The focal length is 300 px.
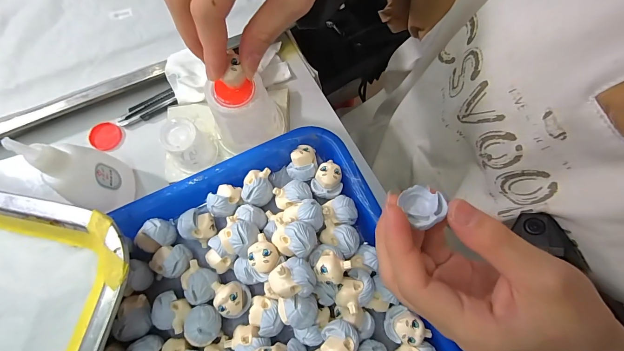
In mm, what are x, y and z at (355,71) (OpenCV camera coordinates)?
(72, -171, 497)

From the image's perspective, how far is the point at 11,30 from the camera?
294mm

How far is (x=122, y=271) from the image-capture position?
17.4 cm

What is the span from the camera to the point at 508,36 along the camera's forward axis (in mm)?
200

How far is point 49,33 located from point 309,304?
0.35 m

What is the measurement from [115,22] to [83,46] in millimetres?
38

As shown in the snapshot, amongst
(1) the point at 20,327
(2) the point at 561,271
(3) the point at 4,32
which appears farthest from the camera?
(3) the point at 4,32

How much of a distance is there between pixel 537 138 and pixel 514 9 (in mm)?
87

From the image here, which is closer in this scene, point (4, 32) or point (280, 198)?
point (280, 198)

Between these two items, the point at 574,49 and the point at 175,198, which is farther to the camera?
the point at 175,198

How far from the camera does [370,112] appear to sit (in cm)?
46.9

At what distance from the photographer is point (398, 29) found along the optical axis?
1.206ft

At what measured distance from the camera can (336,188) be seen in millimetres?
233

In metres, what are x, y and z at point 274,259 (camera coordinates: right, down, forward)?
(-0.024, 0.053, 0.190)

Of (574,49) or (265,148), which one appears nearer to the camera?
(574,49)

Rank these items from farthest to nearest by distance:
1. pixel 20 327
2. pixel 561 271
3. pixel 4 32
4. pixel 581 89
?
pixel 4 32 → pixel 20 327 → pixel 581 89 → pixel 561 271

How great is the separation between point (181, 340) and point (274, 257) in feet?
0.29

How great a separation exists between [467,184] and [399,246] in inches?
6.84

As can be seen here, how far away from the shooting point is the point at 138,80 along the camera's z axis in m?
0.27

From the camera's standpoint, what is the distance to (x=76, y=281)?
0.626 ft

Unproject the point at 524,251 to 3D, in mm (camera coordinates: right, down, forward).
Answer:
(99, 35, 140)

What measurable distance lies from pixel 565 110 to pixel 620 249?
0.09 meters

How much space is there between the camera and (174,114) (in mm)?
267
